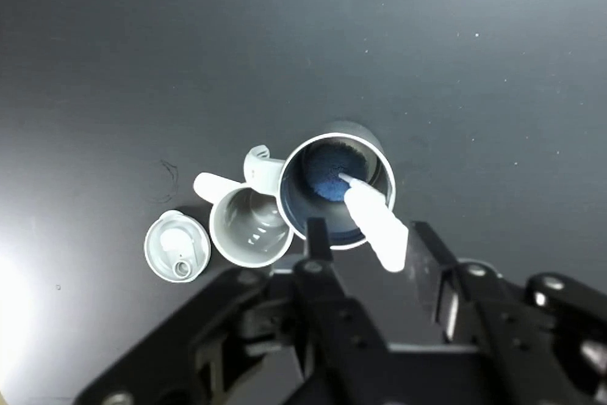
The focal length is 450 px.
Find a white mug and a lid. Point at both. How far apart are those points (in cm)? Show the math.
White mug: pixel (251, 234), depth ≈ 53.2 cm
Lid: pixel (175, 239), depth ≈ 57.9 cm
Difference across the image ≈ 10.2 cm
Depth difference = 57.9 − 53.2 = 4.7 cm
Total distance = √(difference across the image² + depth difference²) = √(10.2² + 4.7²) = 11.2 cm
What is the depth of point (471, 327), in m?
0.111
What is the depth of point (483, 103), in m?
0.511
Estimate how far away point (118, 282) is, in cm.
61.8
